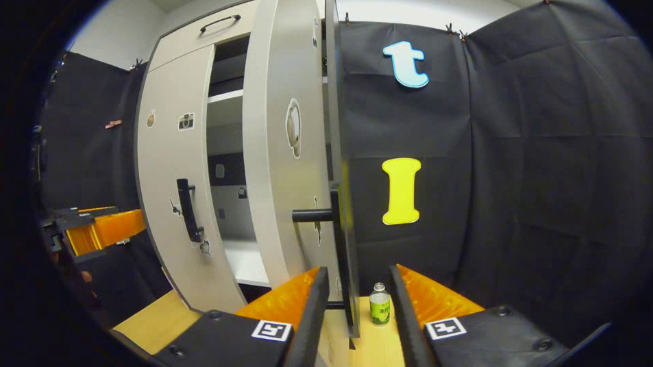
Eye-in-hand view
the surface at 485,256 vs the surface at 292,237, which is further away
My answer is the surface at 485,256.
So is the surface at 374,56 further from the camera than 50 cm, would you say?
yes
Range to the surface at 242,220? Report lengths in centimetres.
Around 68.8 cm.
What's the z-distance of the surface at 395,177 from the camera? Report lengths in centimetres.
Looks like 76.7 cm.
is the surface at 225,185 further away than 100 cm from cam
no
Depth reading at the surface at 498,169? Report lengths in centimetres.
That's 66.4 cm.
